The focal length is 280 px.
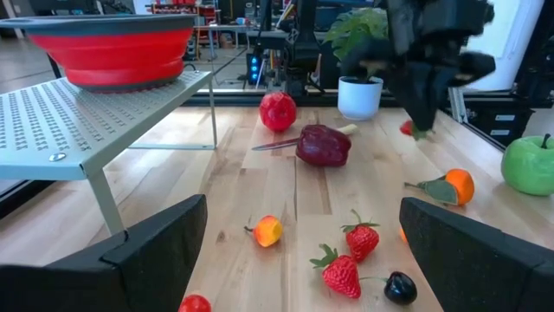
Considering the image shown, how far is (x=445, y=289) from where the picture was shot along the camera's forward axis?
0.083 metres

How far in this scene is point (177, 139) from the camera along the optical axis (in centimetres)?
55.1

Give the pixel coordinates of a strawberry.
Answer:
(407,129)

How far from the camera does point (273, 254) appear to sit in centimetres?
29.3

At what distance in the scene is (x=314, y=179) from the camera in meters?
0.421

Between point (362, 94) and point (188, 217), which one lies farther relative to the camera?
point (362, 94)

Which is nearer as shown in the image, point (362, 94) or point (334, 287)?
point (334, 287)

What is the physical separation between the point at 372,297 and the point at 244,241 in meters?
0.141

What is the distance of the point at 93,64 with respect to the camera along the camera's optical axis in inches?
12.86

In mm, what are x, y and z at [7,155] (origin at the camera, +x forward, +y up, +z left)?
(194, 2, 191)

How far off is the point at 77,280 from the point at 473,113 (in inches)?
38.28

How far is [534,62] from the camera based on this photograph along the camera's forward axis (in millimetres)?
775

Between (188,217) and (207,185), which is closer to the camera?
(188,217)

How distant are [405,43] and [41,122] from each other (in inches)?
14.63

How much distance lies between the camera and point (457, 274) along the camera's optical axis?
0.078 m

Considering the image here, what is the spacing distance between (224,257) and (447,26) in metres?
0.327

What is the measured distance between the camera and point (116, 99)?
322 mm

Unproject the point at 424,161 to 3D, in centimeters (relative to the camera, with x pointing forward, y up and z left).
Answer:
(47.4, -0.5, -24.6)
